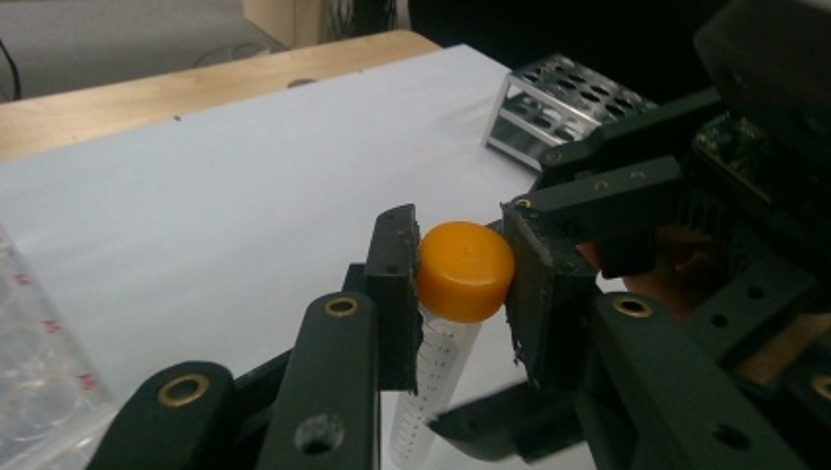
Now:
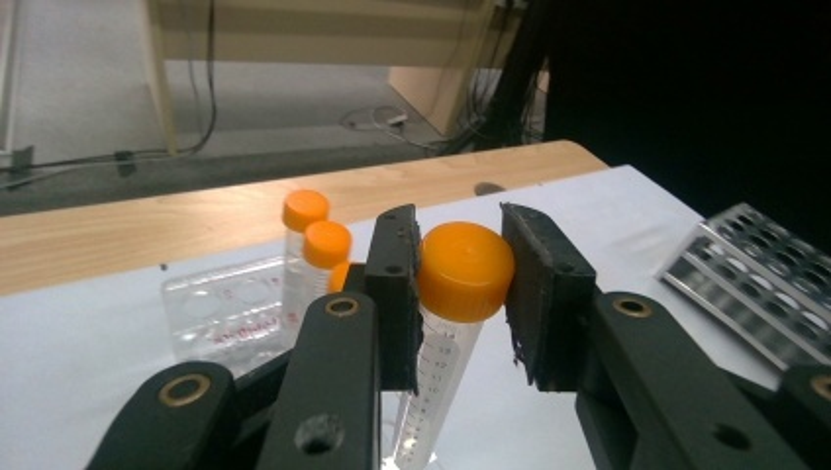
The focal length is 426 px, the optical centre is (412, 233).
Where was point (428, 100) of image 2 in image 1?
[289, 29]
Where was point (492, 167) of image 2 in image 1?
[311, 63]
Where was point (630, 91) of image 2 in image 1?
out of view
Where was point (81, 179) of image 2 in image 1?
out of view
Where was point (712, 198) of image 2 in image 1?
hidden
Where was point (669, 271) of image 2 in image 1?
[491, 134]
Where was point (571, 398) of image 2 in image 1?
hidden
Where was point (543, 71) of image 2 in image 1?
out of view
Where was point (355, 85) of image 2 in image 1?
[205, 23]
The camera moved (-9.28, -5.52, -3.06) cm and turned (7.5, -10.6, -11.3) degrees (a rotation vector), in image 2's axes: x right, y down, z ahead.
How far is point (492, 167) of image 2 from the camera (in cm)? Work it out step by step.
Match in image 1: (311, 63)
Lens distortion: small
Without the rotation = (311, 63) rotated by (-7.5, 10.6, 11.3) degrees = (421, 119)
Parallax in x = 421 - 492 = -71 px
Pixels from centre = 421 - 412 = 9 px
Depth = (focal length × move right - pixels from centre × move ahead) / parallax = (426 × (-9.28) - 9 × (-3.06)) / (-71) = (-3953.28 - (-27.54)) / (-71) = -3925.74 / (-71) = 55.3 cm
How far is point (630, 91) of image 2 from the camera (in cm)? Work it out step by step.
Match in image 1: out of view, so can't triangulate
Depth ≈ 120.4 cm
